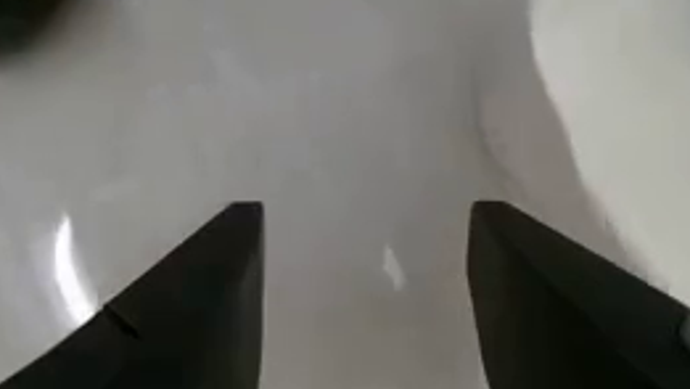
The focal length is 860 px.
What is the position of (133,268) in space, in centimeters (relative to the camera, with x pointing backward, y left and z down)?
(-22.9, 5.6, 1.9)

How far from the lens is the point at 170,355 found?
0.068m

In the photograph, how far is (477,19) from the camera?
0.242 metres

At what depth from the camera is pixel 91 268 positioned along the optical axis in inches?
8.98

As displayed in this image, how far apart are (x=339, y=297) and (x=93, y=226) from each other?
0.223 ft

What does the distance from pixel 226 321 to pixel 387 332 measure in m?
0.160

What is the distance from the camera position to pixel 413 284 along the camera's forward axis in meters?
0.236

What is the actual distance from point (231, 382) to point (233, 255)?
0.044ft

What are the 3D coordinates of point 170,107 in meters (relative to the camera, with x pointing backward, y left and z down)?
(-0.233, 0.048, -0.024)

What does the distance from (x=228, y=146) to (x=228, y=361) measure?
15.8cm

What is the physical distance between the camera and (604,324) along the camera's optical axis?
7.6 centimetres

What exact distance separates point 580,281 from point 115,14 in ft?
0.593

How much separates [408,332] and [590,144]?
0.071 metres

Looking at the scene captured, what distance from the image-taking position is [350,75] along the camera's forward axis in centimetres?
23.8

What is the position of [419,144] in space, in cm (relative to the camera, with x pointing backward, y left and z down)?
(-23.8, -2.0, -1.4)

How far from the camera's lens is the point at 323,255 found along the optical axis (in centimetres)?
23.4

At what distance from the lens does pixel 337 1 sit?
239mm

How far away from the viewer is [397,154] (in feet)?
0.780
